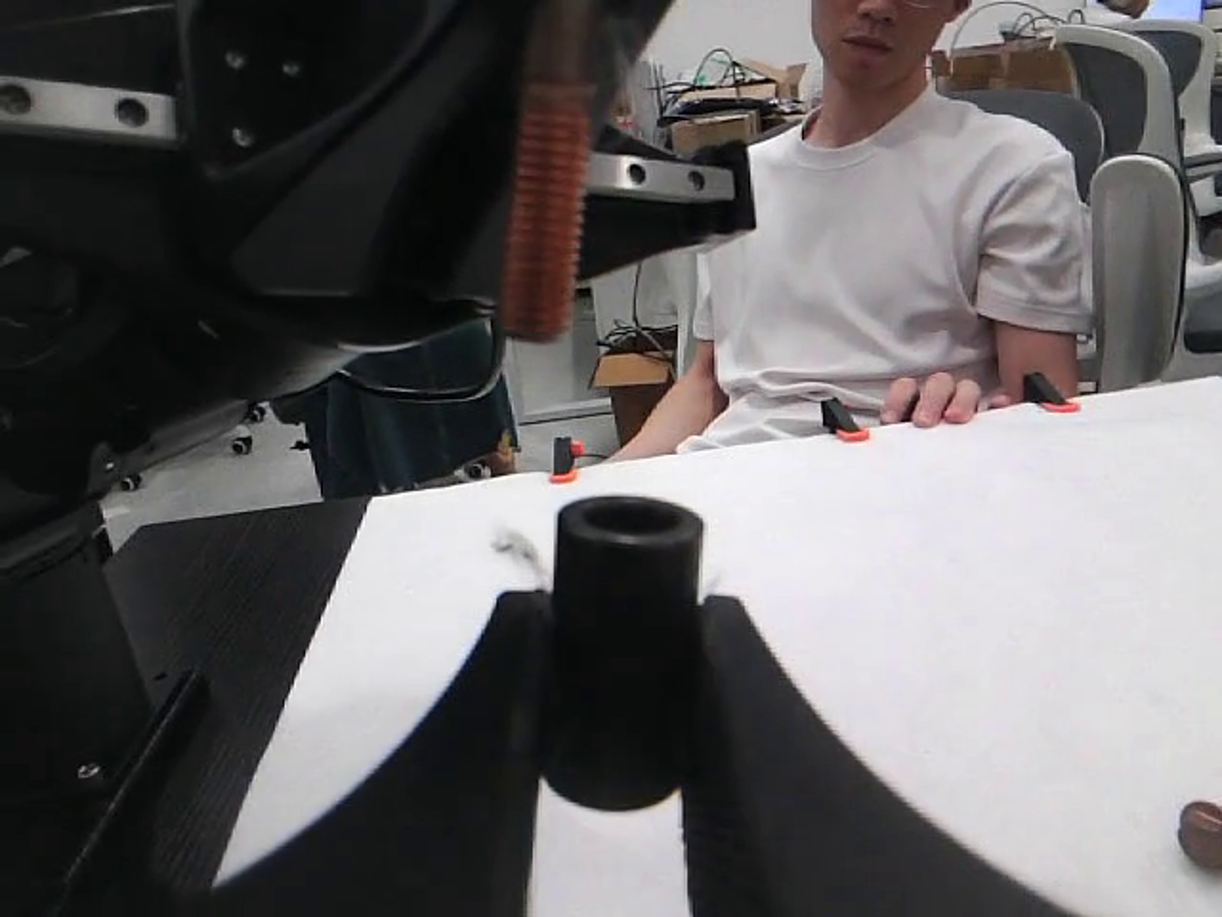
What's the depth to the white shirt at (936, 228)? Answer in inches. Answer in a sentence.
From where the picture was taken, the white shirt at (936, 228) is about 32.6 in away.

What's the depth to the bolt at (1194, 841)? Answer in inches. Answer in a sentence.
From where the picture was taken, the bolt at (1194, 841) is about 10.7 in away.

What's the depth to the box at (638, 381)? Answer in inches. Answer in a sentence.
From where the picture was taken, the box at (638, 381) is about 90.2 in away.

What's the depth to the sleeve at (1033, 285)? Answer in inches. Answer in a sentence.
From where the picture was taken, the sleeve at (1033, 285) is about 31.4 in away.

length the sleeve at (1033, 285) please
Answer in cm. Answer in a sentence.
A ruler laid along the sleeve at (1033, 285) would read about 13.7 cm.

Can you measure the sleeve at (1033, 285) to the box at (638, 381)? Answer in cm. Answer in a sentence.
Taking depth into account, the sleeve at (1033, 285) and the box at (638, 381) are 152.5 cm apart.

